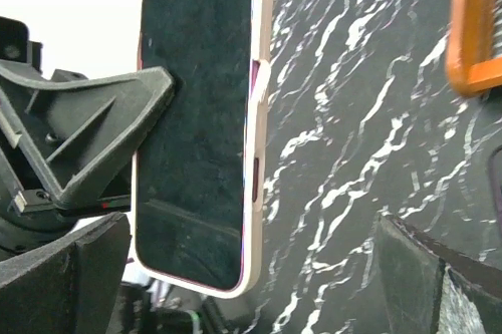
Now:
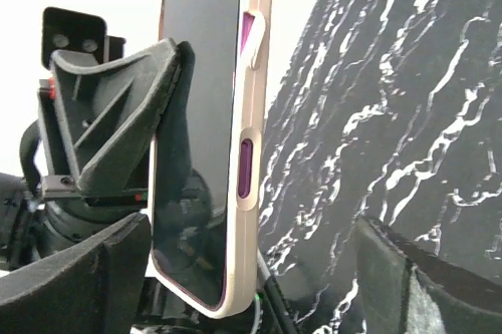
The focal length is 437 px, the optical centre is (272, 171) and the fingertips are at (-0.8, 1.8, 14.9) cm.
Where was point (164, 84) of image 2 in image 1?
[157, 107]
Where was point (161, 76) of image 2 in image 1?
[156, 100]
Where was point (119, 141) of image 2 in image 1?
[109, 157]
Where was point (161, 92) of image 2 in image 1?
[153, 114]
